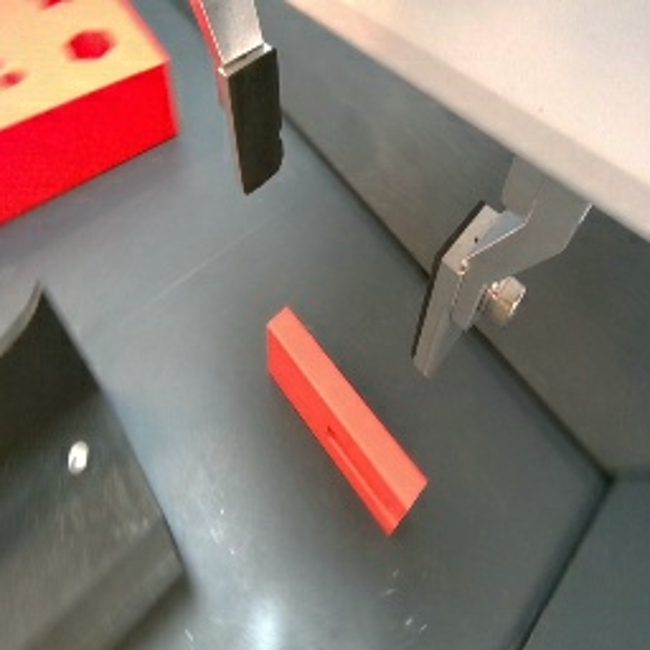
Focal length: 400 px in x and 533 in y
The surface at (95, 336) is at a depth of 24.8 cm.
The surface at (613, 496) is at a depth of 22.0 cm.
The surface at (630, 298) is at a depth of 22.0 cm.
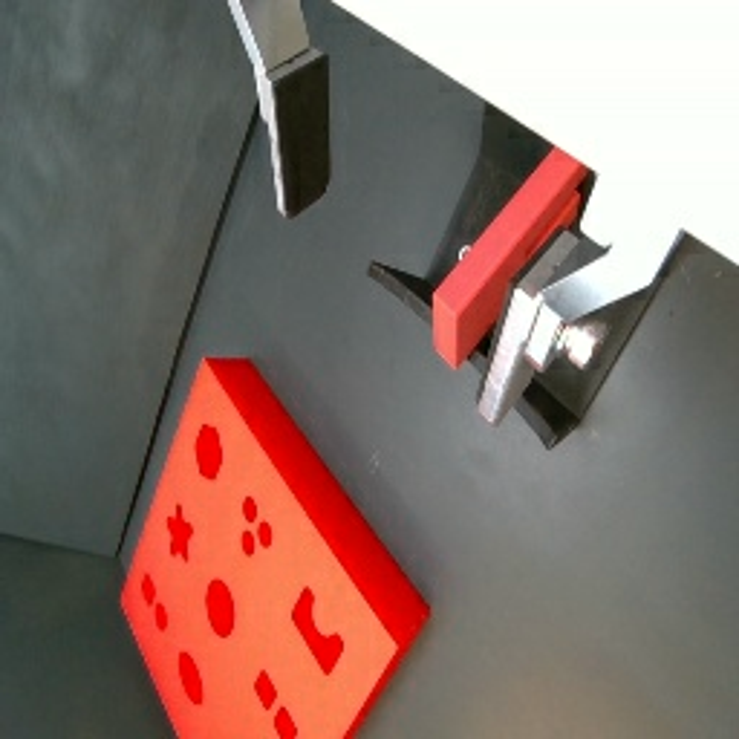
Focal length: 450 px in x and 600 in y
The surface at (342, 131) is at a depth of 35.5 cm.
The surface at (356, 157) is at a depth of 34.9 cm.
The surface at (134, 342) is at a depth of 45.6 cm.
